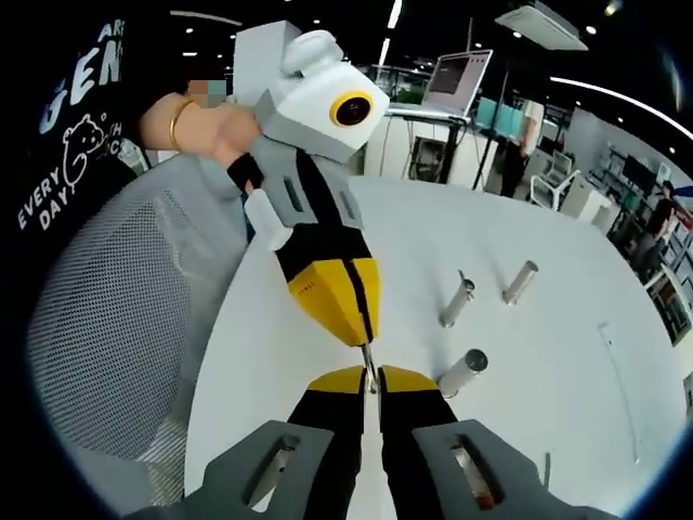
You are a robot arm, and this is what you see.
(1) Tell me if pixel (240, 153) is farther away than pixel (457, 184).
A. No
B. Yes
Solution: A
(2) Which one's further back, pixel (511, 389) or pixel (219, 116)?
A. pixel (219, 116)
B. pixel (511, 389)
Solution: B
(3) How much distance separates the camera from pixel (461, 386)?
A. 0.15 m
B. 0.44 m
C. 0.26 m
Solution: A
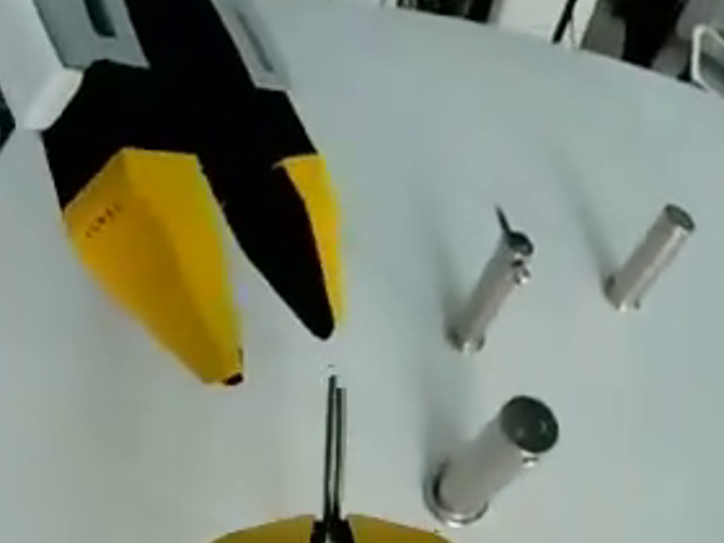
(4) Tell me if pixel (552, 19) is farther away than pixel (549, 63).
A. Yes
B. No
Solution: A
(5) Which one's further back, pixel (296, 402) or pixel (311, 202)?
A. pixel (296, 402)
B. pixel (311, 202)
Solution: A
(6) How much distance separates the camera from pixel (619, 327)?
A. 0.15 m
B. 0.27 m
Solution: B
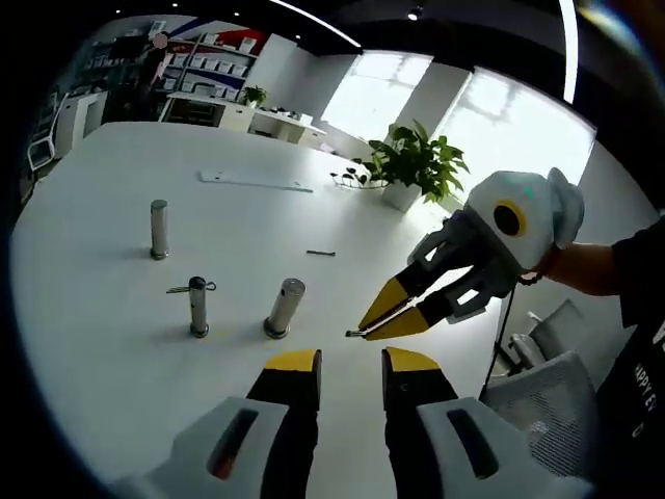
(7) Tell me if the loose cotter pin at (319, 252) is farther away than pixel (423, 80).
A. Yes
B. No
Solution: B
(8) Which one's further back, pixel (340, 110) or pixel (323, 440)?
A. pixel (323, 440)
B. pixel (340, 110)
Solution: B
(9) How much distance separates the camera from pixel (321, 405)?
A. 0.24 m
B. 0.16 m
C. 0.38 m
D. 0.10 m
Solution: B
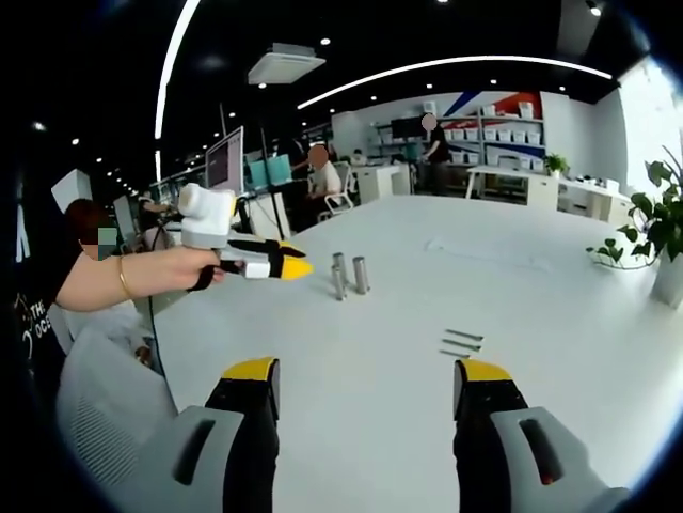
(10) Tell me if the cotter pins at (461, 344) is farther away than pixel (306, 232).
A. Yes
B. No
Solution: B
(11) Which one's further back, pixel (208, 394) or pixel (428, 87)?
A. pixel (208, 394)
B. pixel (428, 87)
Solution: B
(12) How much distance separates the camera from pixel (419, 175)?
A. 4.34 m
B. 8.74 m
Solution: A
